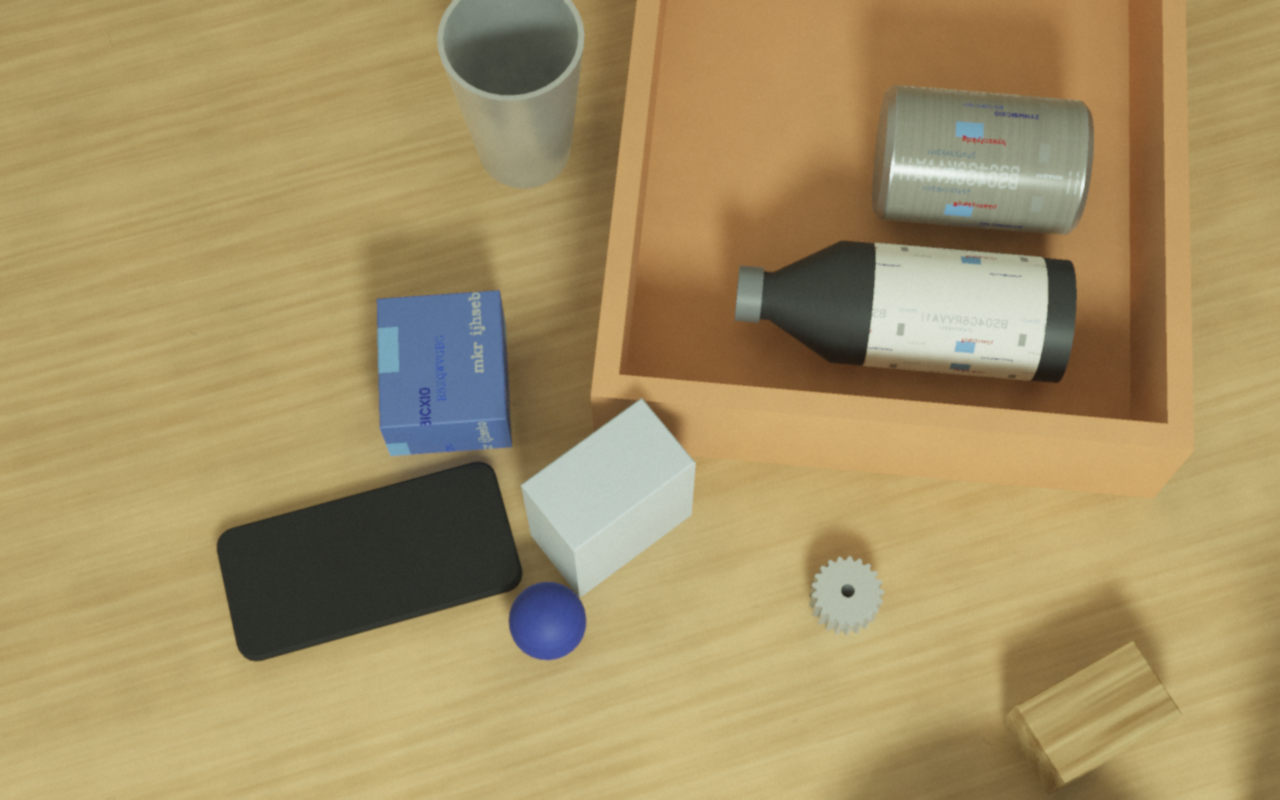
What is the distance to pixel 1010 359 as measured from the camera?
3.014ft

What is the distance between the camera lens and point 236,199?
101.0 centimetres

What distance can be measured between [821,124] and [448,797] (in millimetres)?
434

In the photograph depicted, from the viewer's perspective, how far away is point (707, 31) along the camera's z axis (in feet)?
3.43

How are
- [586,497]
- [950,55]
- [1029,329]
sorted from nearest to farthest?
[586,497]
[1029,329]
[950,55]

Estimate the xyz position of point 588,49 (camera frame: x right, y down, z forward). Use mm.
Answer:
(-31, -208, 1046)

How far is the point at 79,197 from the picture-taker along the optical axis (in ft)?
3.31

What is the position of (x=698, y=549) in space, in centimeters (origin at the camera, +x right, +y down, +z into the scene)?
(3.1, 7.9, 93.2)

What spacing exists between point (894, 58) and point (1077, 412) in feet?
0.79

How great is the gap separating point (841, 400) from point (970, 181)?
0.15 meters

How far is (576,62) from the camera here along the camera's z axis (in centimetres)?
90.9

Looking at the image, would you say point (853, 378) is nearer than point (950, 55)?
Yes

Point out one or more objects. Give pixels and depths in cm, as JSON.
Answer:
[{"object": "gear", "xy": [850, 585], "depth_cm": 90.5}, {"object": "box", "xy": [443, 373], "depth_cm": 92.2}]

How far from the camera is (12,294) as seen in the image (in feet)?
3.24

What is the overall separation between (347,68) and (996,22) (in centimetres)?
38.6

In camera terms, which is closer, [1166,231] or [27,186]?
[1166,231]

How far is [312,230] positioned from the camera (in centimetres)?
100.2

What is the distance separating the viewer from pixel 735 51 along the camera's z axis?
1042mm
